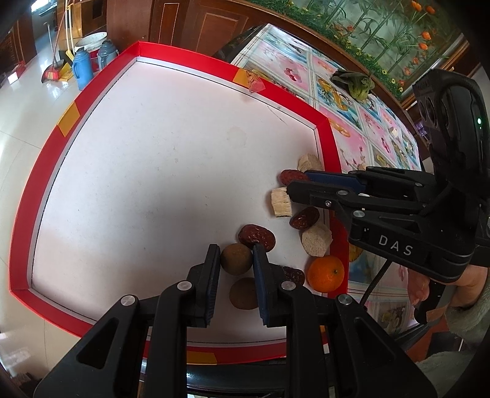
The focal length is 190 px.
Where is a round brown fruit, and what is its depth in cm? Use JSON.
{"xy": [235, 256], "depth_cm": 11.3}
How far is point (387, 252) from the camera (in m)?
0.069
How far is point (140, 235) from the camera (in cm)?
11.2
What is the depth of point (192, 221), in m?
0.129
